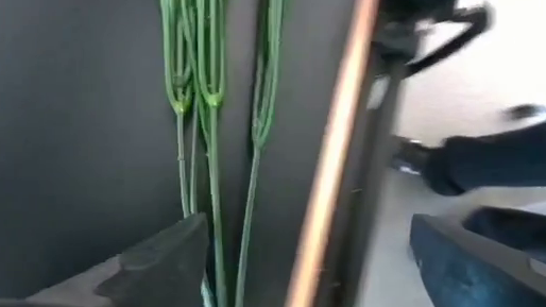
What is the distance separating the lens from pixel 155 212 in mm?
120

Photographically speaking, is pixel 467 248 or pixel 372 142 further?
pixel 372 142

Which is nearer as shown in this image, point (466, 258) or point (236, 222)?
point (466, 258)

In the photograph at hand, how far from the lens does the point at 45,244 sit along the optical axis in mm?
111

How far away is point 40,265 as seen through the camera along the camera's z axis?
0.111 meters

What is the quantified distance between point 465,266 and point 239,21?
0.357 ft

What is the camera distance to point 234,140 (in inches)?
5.02

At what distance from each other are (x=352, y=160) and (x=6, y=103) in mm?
122

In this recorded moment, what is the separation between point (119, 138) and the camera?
0.392 ft

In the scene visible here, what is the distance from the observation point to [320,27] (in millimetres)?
139

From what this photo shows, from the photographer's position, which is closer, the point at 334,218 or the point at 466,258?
the point at 466,258

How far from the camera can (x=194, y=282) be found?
0.304ft

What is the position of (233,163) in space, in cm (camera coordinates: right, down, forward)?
(-1.5, 0.4, 12.7)

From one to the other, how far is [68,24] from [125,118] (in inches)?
1.44

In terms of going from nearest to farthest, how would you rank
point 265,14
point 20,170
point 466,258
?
point 466,258
point 20,170
point 265,14

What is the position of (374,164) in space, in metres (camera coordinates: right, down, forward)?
(0.041, 0.004, 0.139)

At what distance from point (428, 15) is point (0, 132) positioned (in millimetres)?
155

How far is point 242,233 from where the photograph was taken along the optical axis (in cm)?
12.5

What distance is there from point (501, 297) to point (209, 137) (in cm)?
9.6

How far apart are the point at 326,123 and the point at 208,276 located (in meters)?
0.073

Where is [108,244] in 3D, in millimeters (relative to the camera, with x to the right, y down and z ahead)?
(-55, 31, 116)

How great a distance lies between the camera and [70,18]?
12.0 cm

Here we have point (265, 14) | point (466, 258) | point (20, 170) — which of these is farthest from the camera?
point (265, 14)
